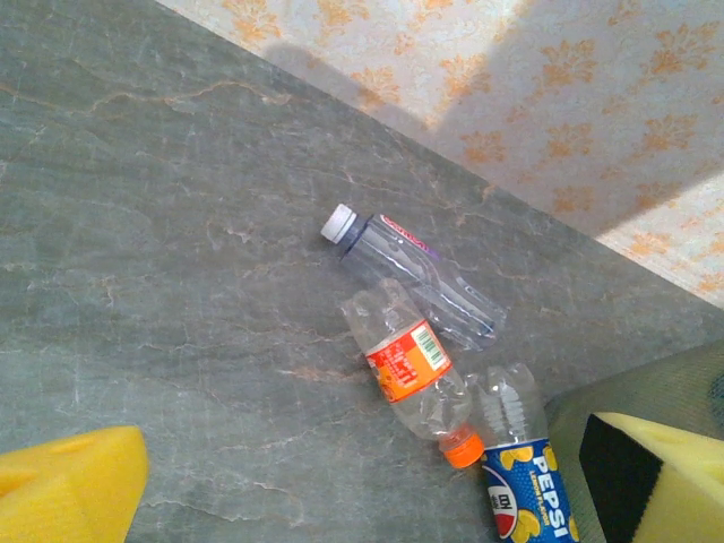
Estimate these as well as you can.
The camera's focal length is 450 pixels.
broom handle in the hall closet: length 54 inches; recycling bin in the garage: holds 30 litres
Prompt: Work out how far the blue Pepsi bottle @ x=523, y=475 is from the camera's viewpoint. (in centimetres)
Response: 33.3

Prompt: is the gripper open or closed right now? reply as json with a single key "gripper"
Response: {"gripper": "open"}

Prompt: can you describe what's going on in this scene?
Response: three clear plastic bottles are lying close together on a grey, stone-patterned surface, between two yellow gripper fingers at the bottom corners. one has a white cap, one has an orange label and cap, and one has a blue pepsi label. a pale surface with an orange floral pattern fills the top right, with a shadow falling across it.

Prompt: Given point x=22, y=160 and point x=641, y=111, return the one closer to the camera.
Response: point x=22, y=160

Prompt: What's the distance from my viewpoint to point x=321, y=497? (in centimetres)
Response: 31.2

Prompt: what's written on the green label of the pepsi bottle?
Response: the pepsi bottle's label is actually blue, and it reads "pepsi" with smaller text about a lemon flavor.

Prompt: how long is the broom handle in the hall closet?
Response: the broom handle is 54 inches long.

